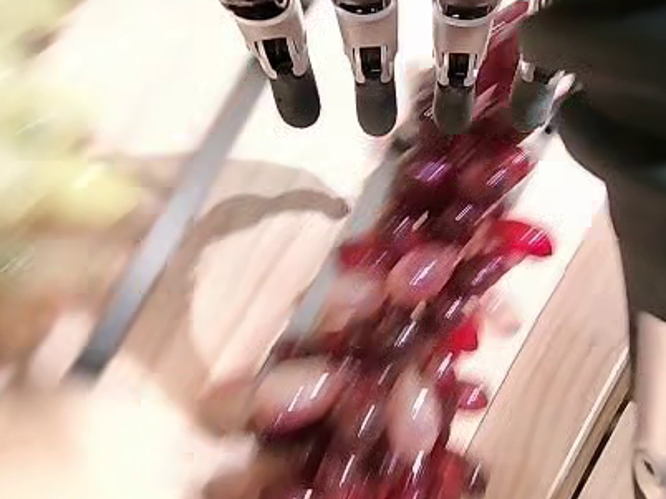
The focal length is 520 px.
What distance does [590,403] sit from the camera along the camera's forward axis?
252mm

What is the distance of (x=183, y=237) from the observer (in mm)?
221

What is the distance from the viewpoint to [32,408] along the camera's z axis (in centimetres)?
20.1

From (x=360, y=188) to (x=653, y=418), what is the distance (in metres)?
0.172

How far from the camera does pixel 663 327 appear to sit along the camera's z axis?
60 mm

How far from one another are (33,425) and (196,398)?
2.27 inches

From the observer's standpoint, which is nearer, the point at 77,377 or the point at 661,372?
the point at 661,372

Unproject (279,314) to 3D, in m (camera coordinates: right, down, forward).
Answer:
(-0.023, 0.029, 0.236)

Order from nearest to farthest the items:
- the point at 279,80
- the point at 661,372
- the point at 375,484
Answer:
the point at 661,372 < the point at 279,80 < the point at 375,484

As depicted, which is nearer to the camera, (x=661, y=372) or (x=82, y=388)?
(x=661, y=372)

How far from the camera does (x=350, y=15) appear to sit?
0.129 meters

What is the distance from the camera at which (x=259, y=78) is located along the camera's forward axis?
21.1cm

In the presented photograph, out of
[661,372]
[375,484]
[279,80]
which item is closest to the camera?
[661,372]

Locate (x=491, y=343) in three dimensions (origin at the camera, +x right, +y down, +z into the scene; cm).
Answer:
(8.5, 5.1, 27.1)

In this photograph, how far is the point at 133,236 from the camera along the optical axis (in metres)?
0.217

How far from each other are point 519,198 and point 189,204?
0.153 metres

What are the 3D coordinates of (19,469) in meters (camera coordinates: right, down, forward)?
(-0.095, 0.068, 0.180)

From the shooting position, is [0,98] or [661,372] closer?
[661,372]

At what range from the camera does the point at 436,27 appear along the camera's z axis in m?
0.139

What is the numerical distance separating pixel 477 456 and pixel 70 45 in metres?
0.275

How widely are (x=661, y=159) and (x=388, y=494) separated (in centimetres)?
18.8

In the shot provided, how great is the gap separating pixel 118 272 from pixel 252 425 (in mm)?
82

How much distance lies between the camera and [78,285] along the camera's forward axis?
216 millimetres
